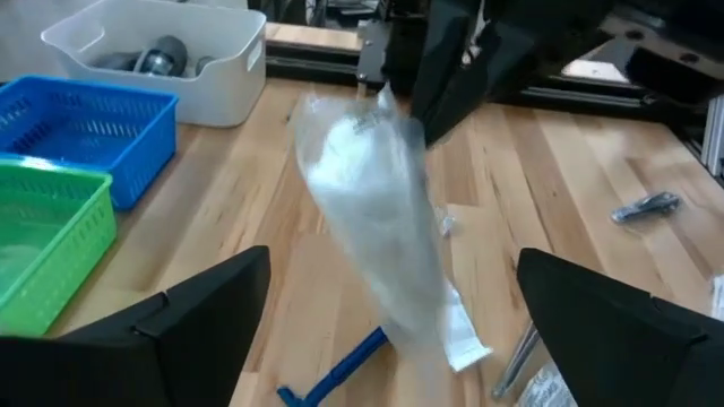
Give the straight-line distance between the sachet at (x=385, y=226) and the tool tip.
a. 2.0 centimetres
b. 1.0 centimetres
c. 0.5 centimetres
-> a
